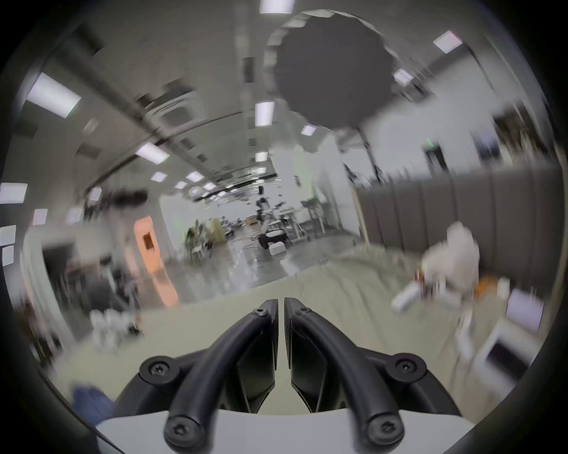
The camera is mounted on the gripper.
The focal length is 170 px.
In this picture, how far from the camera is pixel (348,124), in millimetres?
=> roughly 938 millimetres
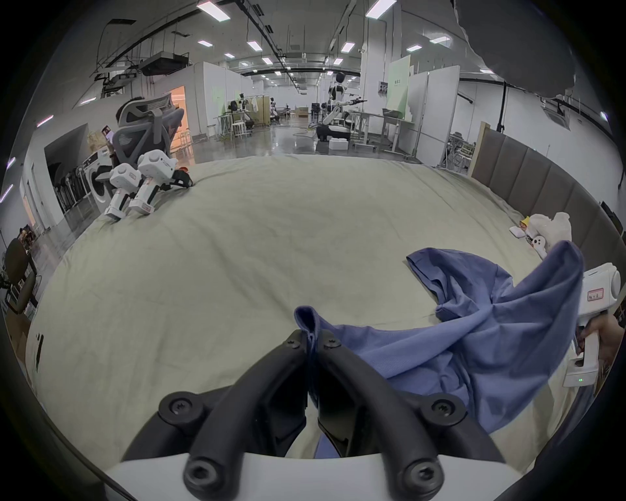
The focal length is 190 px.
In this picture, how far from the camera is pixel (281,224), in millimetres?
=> roughly 346 millimetres
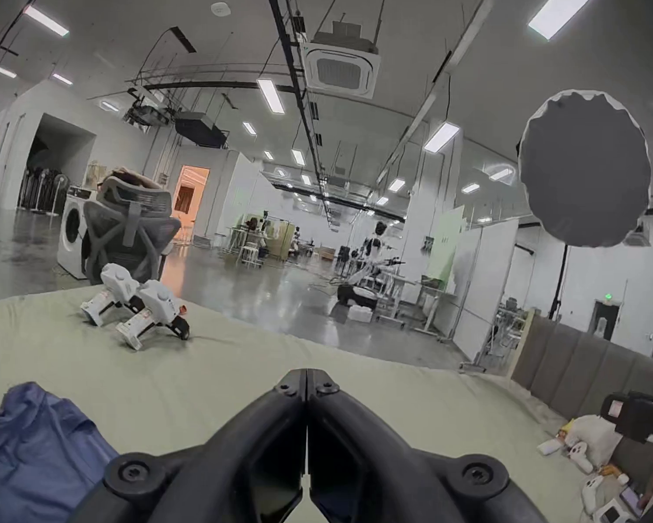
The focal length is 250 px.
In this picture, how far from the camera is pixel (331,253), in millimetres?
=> roughly 7437 millimetres
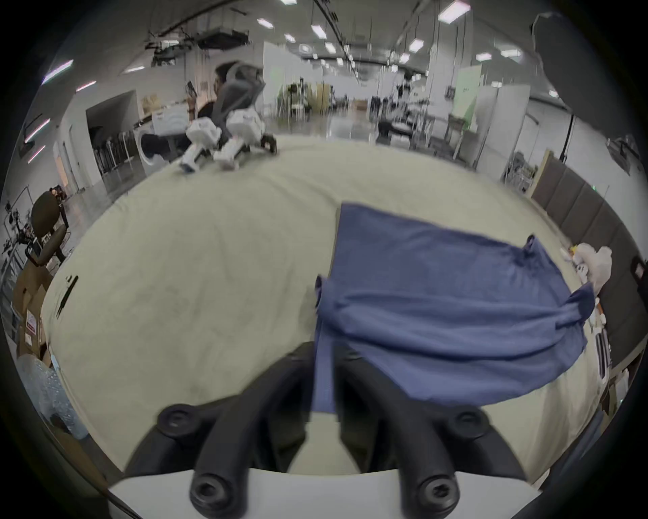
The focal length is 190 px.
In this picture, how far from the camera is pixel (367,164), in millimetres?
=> roughly 480 millimetres
